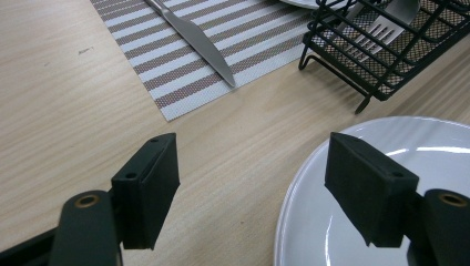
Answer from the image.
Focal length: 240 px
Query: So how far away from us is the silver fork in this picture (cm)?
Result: Approximately 17.8 centimetres
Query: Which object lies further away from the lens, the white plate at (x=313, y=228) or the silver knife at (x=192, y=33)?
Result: The silver knife
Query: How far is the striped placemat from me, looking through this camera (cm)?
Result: Approximately 24.1 centimetres
